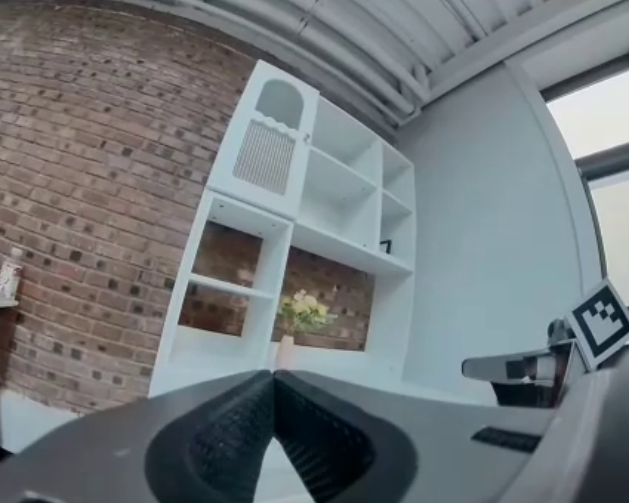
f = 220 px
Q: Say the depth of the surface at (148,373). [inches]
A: About 24.2 in.
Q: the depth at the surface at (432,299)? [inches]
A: About 50.9 in.
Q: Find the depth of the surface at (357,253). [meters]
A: About 0.938 m.
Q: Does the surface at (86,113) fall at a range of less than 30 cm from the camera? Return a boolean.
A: False
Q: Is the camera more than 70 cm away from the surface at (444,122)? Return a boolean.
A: True
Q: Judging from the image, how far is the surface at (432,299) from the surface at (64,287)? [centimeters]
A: About 178.0 cm.
